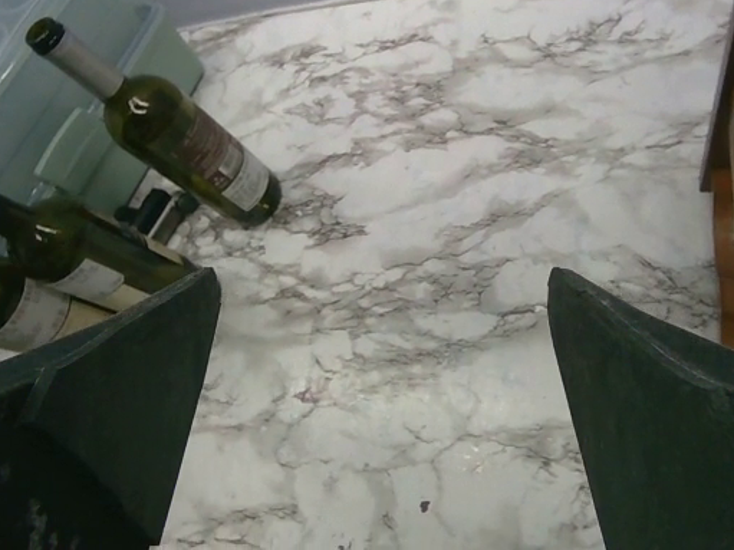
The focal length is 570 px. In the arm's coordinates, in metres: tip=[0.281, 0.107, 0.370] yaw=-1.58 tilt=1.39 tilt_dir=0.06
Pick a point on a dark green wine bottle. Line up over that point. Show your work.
Dark green wine bottle: at (154, 119)
Going straight down, the gripper lands at: (555, 438)
Gap right in the image ≈ -0.277 m
Gap up in the image ≈ 0.247 m
Image right, in the arm's axes = (cos(yaw), sin(yaw)) = (cos(-1.58), sin(-1.58)) = (-0.009, -1.000)
Image up, in the arm's axes = (-sin(yaw), cos(yaw)) = (1.000, -0.009)
Move = gap right × image right + gap up × image up = -0.277 × (-0.009, -1.000) + 0.247 × (1.000, -0.009) = (0.249, 0.275) m
Goal = tip + move = (0.281, 0.107) + (0.249, 0.275) = (0.530, 0.382) m
Length of the move = √(0.249² + 0.275²) = 0.371 m
Lined up before moving (within 0.02 m)? 0.371 ≥ 0.02, so no
